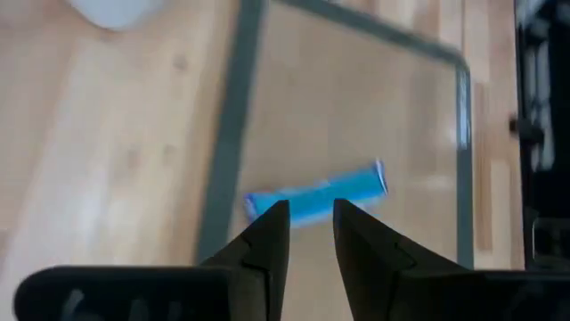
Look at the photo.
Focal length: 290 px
The distance from the camera to point 466,65 is 14 inches.
Measured from the camera, the closer of point 411,214 and point 297,233 is point 297,233.
Seen from the camera, point 190,31 lies at a depth of 10 inches.
The camera sees point 113,204 at a depth of 8 inches.
The camera sees point 407,218 at a depth of 12 inches.
Point 415,237 has a depth from the camera of 12 inches.
The distance separating point 113,204 and point 415,237 is roughly 11 inches.
The direct distance between point 297,233 and point 466,65 works out to 12 inches.
